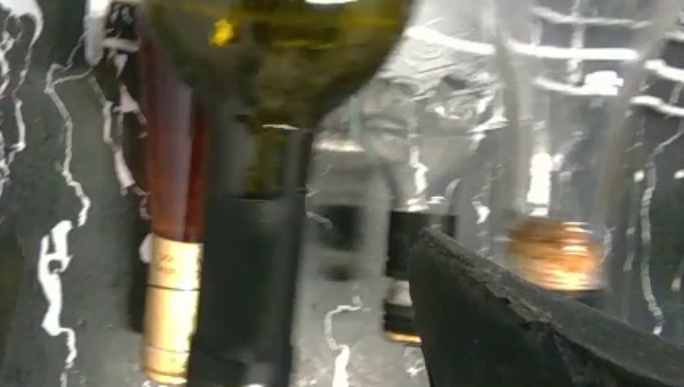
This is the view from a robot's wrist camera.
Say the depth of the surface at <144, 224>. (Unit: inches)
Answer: roughly 12.4 in
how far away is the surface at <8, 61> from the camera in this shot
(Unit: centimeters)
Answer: roughly 28.5 cm
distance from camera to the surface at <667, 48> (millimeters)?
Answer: roughly 409 mm
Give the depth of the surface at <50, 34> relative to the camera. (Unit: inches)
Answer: roughly 11.4 in
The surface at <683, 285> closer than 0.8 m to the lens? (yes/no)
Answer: yes
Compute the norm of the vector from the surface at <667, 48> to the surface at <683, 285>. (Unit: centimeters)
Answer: roughly 13.2 cm
